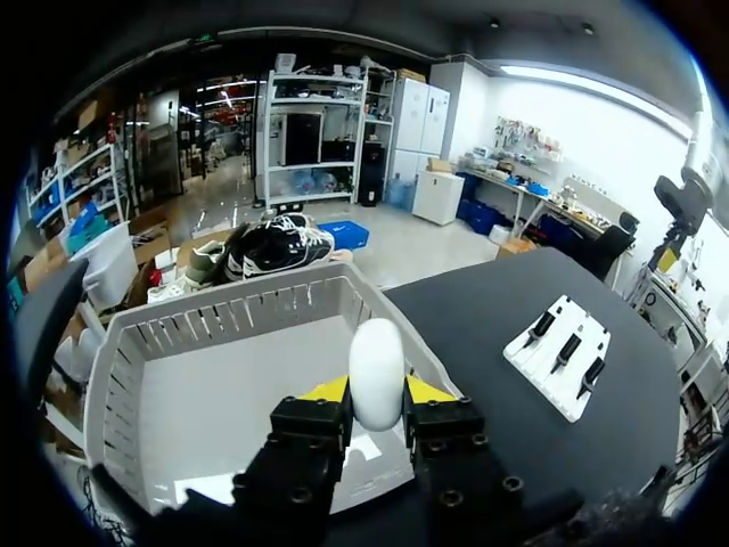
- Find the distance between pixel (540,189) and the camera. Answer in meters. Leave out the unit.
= 2.29
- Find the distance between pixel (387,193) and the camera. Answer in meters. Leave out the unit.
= 3.18
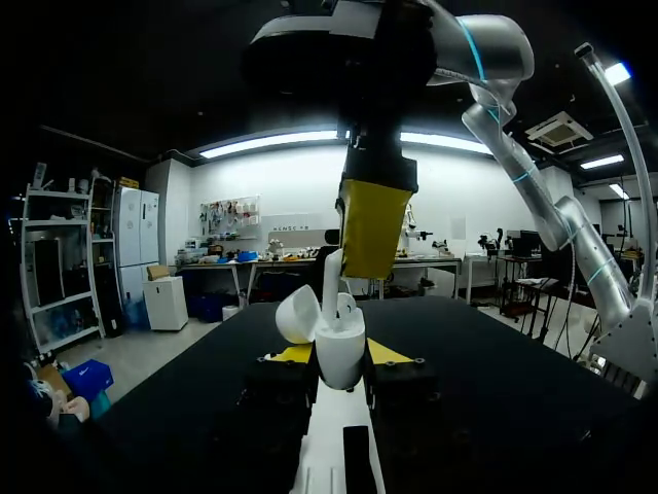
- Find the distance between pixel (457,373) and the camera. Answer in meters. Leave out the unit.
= 0.26
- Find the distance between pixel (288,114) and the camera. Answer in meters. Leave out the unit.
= 2.61
